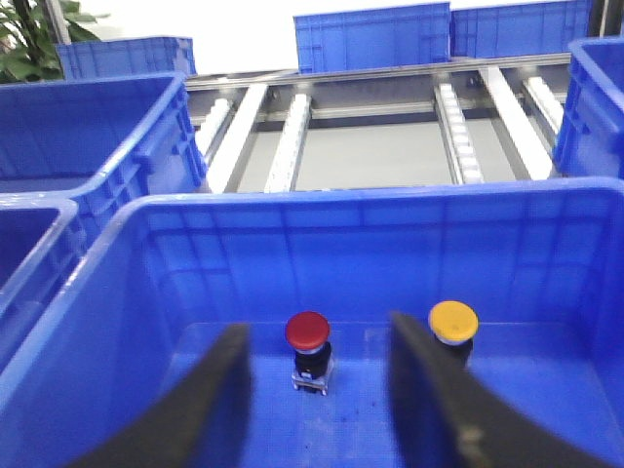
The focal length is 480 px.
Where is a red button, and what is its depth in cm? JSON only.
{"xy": [306, 327], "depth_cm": 41.0}
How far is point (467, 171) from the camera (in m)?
0.725
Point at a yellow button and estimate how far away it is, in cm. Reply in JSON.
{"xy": [453, 321], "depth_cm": 39.4}
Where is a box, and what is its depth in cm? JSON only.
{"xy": [92, 58], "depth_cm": 172.9}
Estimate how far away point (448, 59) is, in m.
1.366
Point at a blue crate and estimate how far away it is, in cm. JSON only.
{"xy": [400, 36], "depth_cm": 134.1}
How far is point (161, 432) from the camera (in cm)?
7.0
